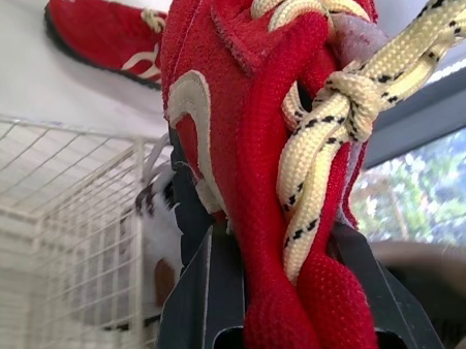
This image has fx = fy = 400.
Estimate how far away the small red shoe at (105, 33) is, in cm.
37.0
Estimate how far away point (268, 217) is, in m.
0.062
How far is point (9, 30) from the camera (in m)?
0.328
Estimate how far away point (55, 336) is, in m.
0.257
